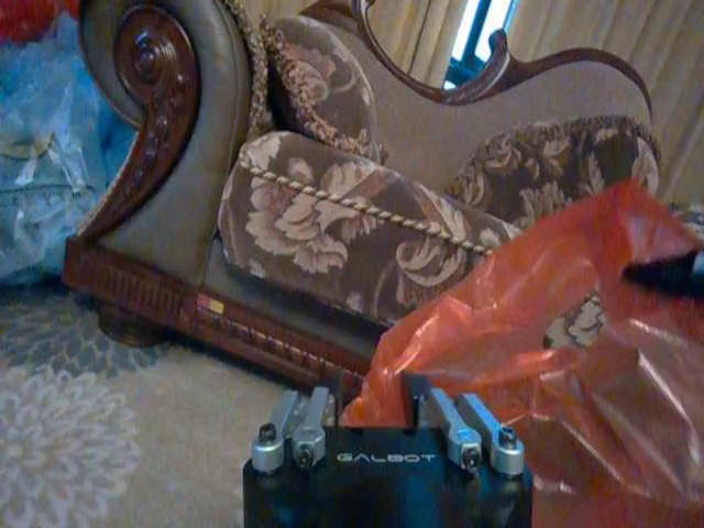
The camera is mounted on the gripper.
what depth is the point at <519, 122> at approximately 1529 mm
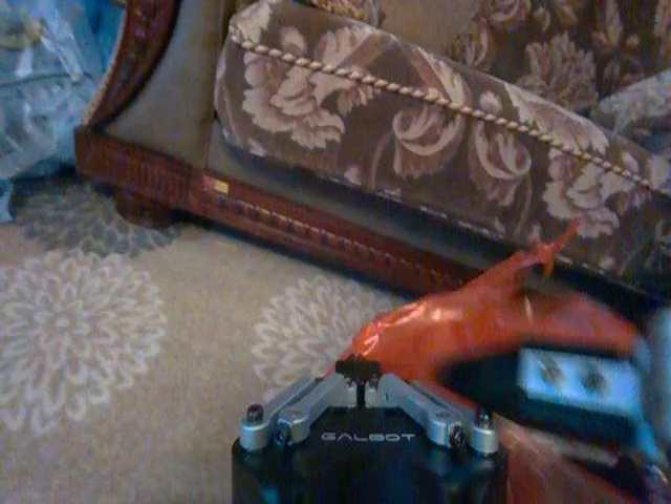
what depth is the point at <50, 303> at approximately 620 mm
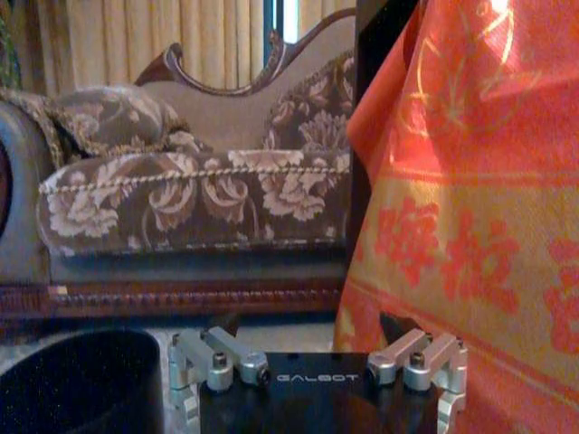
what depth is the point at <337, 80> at approximately 1515 mm
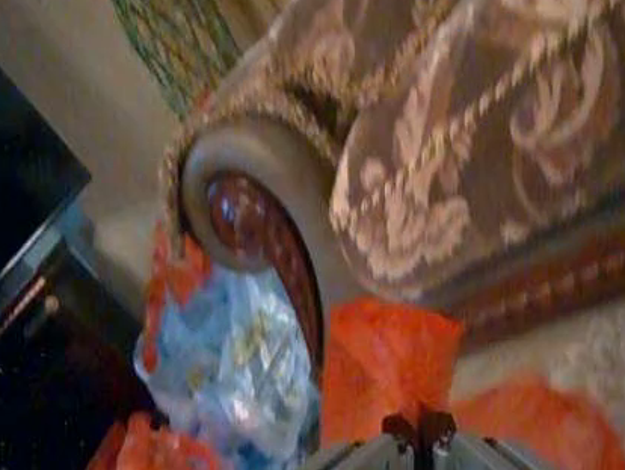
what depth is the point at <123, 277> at approximately 2383 mm
